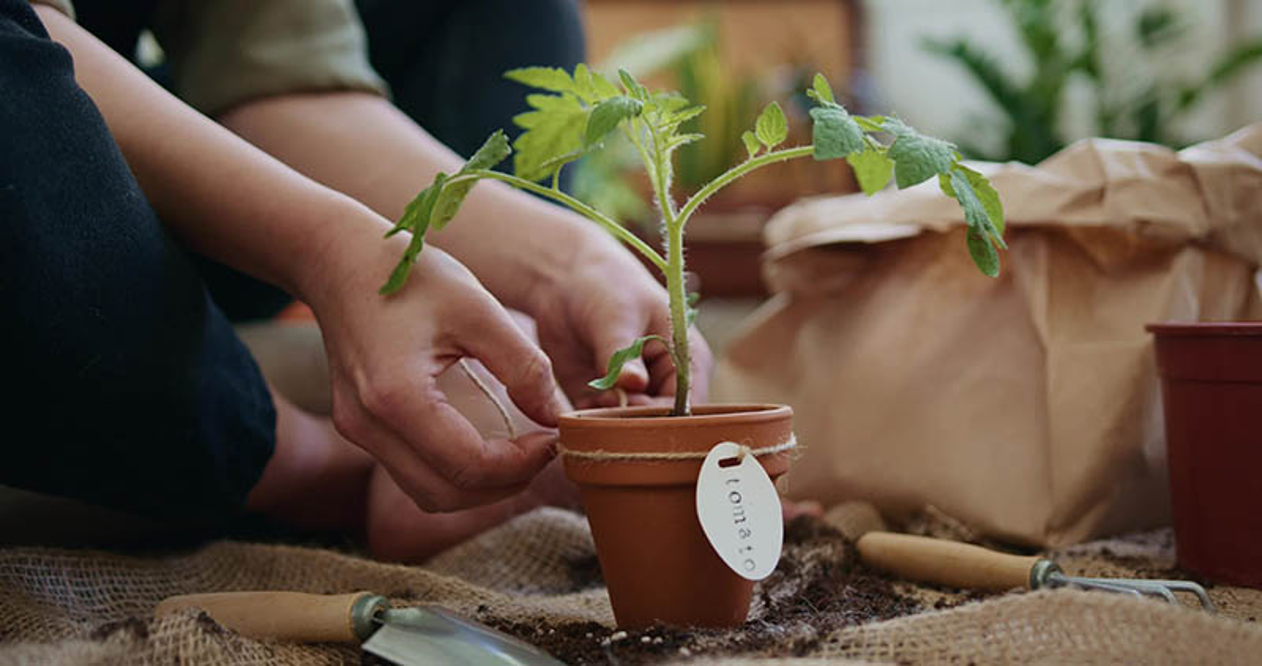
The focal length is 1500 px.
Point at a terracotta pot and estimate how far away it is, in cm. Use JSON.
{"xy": [664, 507], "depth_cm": 67.6}
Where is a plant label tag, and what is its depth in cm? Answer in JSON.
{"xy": [740, 512], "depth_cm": 66.6}
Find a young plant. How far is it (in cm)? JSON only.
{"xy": [655, 145], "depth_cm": 68.9}
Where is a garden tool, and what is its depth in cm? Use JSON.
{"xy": [997, 570], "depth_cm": 73.2}
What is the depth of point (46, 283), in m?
0.692
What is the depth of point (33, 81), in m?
0.687
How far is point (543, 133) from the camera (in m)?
0.674
